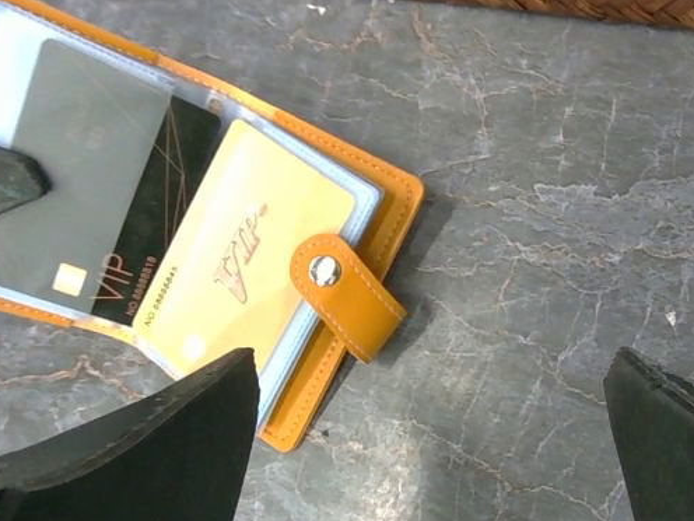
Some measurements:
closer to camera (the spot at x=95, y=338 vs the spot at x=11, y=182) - The spot at x=11, y=182
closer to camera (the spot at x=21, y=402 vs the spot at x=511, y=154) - The spot at x=511, y=154
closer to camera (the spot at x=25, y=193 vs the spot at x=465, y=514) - The spot at x=465, y=514
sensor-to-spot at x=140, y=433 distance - 96 millimeters
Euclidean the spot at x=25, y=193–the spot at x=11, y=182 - 5 millimeters
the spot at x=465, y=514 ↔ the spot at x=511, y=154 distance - 119 millimeters
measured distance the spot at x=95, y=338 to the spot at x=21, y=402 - 44 millimeters
